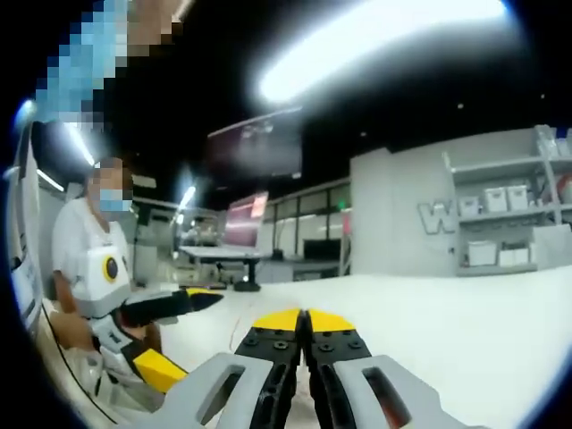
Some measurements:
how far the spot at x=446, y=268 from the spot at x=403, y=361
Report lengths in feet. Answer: 9.2
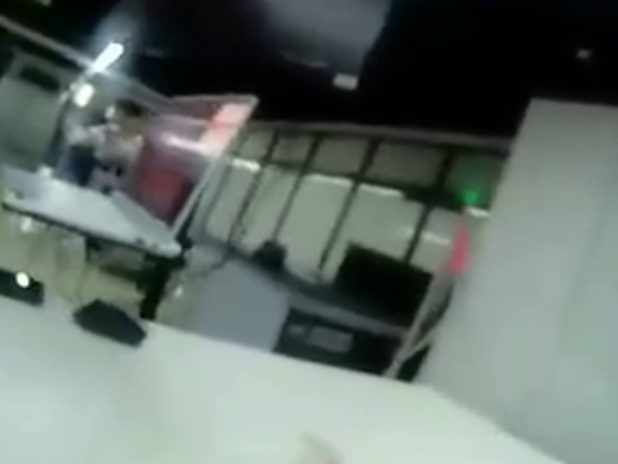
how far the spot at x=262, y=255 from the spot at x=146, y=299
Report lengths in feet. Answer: 6.3
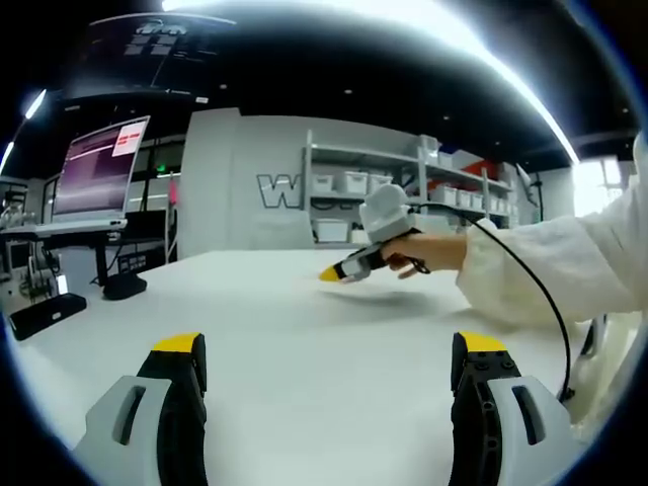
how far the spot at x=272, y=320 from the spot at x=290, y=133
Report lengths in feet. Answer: 10.4
